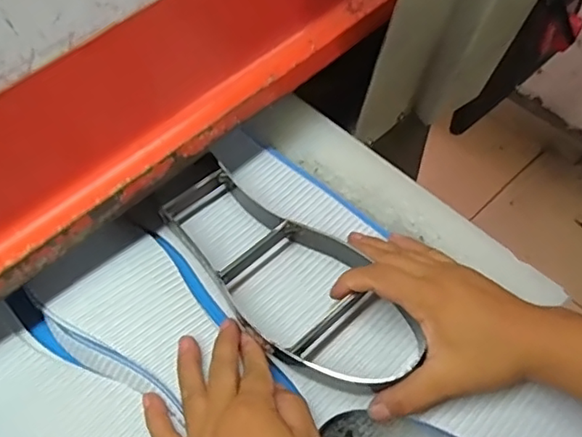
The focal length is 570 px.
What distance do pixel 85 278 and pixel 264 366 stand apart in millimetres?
164

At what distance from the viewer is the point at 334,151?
53.5 cm

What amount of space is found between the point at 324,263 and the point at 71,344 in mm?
202

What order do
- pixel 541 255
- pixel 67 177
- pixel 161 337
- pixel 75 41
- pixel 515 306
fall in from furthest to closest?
pixel 541 255 > pixel 67 177 > pixel 161 337 > pixel 515 306 > pixel 75 41

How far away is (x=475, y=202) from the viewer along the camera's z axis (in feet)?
5.84

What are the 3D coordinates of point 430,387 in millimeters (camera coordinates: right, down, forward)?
(91, 110, 372)

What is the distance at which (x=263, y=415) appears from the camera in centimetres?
34.8

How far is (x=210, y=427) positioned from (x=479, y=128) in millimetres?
1632

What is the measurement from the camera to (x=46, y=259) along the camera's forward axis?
0.40 meters

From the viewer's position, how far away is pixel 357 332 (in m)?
0.43

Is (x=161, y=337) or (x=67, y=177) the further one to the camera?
(x=67, y=177)

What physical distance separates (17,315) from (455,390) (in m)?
0.33

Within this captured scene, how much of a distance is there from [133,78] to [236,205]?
0.14 m

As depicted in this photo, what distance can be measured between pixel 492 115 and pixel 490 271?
1.48 metres

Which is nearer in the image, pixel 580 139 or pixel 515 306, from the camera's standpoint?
pixel 515 306

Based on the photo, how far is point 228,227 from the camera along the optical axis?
482 mm

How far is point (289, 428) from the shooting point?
346 mm

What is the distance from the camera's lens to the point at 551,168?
178.8cm

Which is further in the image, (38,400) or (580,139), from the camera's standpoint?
(580,139)

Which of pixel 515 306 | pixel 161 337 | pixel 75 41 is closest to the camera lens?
pixel 75 41

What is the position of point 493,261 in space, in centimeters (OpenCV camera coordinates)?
(16.5, 3.5, 46.4)

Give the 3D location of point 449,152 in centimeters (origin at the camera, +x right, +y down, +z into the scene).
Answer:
(49.6, -20.6, 178.5)

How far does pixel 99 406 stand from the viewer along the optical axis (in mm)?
399
